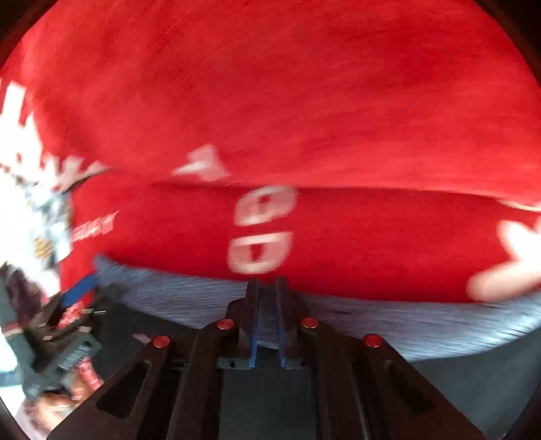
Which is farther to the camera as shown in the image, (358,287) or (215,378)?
(358,287)

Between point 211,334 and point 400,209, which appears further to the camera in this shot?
point 400,209

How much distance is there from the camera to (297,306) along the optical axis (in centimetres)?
9.2

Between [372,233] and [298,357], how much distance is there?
79 mm

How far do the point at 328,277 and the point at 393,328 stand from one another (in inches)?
1.99

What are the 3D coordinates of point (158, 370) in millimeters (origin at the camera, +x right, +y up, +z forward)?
(-37, -45, 48)

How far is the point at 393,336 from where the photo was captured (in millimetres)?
93

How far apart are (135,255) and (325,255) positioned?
0.160m

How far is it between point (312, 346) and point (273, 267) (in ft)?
0.200

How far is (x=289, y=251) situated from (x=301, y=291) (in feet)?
0.082

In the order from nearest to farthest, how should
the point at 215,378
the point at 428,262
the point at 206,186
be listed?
the point at 215,378
the point at 428,262
the point at 206,186

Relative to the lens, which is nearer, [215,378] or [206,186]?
[215,378]

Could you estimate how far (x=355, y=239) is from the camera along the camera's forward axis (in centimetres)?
11.3

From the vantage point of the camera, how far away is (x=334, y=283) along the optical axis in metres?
0.113

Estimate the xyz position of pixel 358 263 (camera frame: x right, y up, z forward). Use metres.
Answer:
(0.049, -0.018, 0.110)

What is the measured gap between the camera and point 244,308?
3.49 inches

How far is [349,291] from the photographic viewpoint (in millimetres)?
109

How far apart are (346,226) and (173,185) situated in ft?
0.436

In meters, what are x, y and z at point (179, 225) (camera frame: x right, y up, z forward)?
(-0.071, 0.005, 0.148)

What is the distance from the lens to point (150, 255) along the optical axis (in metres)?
0.153

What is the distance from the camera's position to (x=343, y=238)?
0.115 meters

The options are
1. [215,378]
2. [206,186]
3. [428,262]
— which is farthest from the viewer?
[206,186]

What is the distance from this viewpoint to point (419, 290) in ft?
0.313
